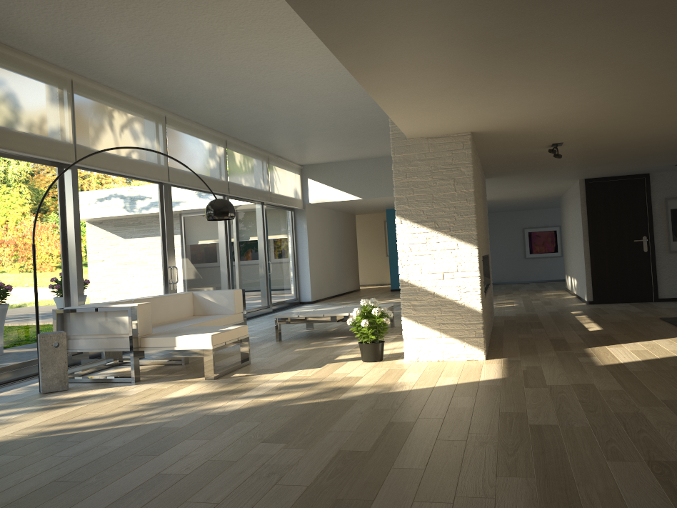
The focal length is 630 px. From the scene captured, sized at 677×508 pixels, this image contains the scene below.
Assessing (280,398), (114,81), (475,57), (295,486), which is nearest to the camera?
(295,486)

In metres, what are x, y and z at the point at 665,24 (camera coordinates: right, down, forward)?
(1.56, -1.09, 3.03)

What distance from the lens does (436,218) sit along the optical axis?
550 centimetres

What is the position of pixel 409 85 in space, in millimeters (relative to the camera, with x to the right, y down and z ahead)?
(429, -1018, 3818)

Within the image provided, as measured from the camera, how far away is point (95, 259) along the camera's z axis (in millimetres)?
6873

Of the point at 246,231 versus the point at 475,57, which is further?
the point at 246,231

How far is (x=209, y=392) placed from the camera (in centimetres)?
471

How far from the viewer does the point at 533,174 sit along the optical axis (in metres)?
8.88

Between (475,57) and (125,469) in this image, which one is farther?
(475,57)

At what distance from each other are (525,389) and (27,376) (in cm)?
446

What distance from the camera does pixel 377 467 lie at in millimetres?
2816

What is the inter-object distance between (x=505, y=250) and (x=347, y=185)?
5.77 m

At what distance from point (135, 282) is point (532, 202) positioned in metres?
9.68

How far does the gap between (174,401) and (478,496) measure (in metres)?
2.67

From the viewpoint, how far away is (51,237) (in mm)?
6348

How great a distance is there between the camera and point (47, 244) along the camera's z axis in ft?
20.6

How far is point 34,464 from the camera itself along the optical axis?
10.4 ft

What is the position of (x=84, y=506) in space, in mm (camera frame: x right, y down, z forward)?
(-1021, 1014, 2548)

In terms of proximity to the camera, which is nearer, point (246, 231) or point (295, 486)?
point (295, 486)

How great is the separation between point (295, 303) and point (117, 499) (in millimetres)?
11024

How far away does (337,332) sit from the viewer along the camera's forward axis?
812cm

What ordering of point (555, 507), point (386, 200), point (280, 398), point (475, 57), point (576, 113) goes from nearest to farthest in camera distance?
point (555, 507), point (475, 57), point (280, 398), point (576, 113), point (386, 200)

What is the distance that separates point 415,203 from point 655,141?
2885 millimetres
